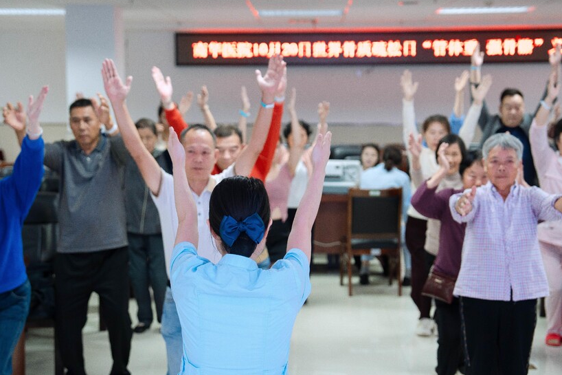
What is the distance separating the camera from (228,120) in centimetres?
1181

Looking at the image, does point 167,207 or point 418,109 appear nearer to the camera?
point 167,207

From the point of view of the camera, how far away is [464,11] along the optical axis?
31.6 feet

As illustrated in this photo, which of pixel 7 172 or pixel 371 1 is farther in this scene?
pixel 371 1

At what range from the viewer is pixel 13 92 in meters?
12.0

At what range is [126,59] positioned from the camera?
11.6 m

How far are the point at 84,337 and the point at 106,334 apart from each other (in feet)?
0.64

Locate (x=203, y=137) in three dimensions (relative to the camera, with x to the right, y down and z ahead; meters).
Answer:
(-0.31, -0.20, 2.79)

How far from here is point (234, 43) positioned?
34.2 ft

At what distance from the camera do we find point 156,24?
1082cm

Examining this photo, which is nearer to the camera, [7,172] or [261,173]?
[261,173]

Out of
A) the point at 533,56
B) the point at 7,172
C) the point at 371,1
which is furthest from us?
the point at 533,56

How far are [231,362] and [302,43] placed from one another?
917 cm

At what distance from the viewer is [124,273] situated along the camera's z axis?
4031 millimetres

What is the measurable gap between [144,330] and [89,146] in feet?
6.20

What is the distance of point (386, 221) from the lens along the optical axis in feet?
22.3

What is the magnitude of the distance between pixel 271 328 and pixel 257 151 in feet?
3.95

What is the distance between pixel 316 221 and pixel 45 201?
10.5ft

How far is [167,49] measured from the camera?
11.6 m

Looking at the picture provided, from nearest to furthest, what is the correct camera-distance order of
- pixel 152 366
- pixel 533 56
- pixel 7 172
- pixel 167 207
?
pixel 167 207 < pixel 152 366 < pixel 7 172 < pixel 533 56

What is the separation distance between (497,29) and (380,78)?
201 cm

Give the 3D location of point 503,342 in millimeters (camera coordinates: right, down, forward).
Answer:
(946, 656, 3005)

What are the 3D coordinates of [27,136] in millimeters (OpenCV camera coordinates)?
(-1091, -219, 3021)
